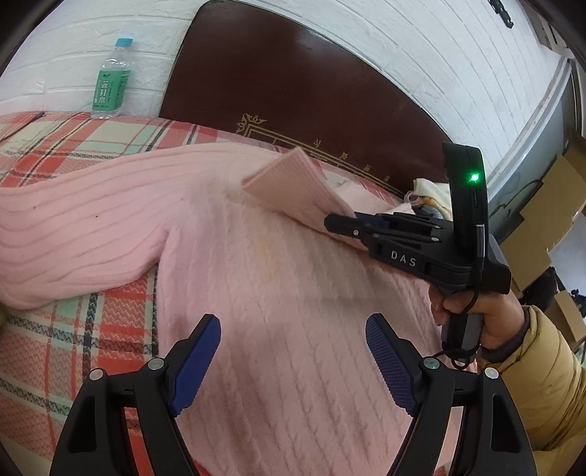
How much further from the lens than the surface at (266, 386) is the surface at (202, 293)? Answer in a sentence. Along the optical axis, the surface at (202, 293) is offset behind the surface at (266, 386) by 3cm.
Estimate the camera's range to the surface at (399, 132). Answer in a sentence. By my estimate, the surface at (399, 132) is 46cm from the camera.
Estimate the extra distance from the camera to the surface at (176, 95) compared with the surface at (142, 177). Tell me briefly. Depth-wise, the surface at (176, 95) exceeds the surface at (142, 177) by 12cm.
